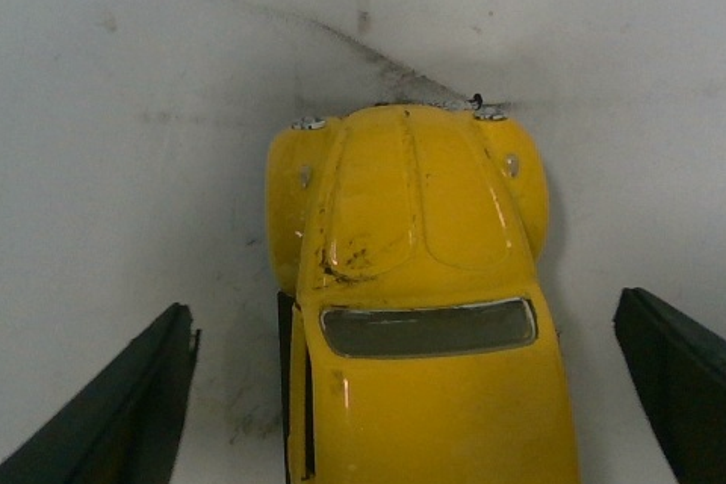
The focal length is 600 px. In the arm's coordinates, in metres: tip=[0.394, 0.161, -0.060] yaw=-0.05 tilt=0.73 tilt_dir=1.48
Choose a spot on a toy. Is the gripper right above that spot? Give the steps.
Toy: at (421, 333)
Where the gripper would land: (377, 308)
Offset right in the picture ~ 0.003 m
Offset up in the picture ~ -0.003 m
Picture right, in the arm's axes = (cos(yaw), sin(yaw)) = (cos(-0.05), sin(-0.05)) = (0.999, -0.050)
Picture up, in the arm's axes = (-sin(yaw), cos(yaw)) = (0.050, 0.999)
Move = offset right * picture right + offset up * picture up = 0.003 * (0.999, -0.050) + (-0.003) * (0.050, 0.999) = (0.003, -0.003) m
Goal = tip + move = (0.394, 0.161) + (0.003, -0.003) = (0.397, 0.158) m
Length of the move = sqrt(0.003**2 + (-0.003)**2) = 0.004 m
Lined up (within 0.02 m)? 0.004 < 0.02, so yes
